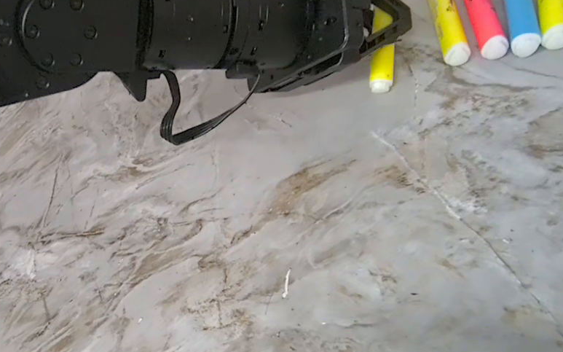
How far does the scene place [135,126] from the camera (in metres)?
0.469

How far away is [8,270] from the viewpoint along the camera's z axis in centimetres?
41.6

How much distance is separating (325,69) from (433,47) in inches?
3.94

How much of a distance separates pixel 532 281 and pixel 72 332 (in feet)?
0.980

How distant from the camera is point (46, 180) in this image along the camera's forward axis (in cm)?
47.5

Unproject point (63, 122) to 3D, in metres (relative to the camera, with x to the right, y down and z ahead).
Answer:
(-0.250, -0.057, 0.527)

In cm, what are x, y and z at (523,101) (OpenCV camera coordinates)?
(13.8, -3.8, 33.9)

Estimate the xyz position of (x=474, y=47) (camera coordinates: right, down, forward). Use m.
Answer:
(0.122, -0.077, 0.377)

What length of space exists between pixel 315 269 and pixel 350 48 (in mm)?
123

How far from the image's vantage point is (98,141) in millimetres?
481

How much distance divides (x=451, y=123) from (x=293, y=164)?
103 millimetres

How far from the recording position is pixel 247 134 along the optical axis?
0.407 meters

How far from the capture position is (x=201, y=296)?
32.9 cm

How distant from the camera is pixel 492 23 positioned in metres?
0.366

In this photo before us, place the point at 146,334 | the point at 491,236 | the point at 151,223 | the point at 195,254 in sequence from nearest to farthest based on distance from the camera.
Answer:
the point at 491,236 → the point at 146,334 → the point at 195,254 → the point at 151,223

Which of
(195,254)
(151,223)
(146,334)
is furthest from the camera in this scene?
(151,223)

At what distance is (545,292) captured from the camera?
26.8 cm

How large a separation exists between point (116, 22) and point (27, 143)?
1.237 ft

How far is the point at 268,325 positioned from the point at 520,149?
172mm

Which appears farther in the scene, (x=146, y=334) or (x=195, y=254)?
(x=195, y=254)

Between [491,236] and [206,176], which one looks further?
[206,176]

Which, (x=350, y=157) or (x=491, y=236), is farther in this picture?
(x=350, y=157)

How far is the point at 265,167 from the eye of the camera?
1.245 ft
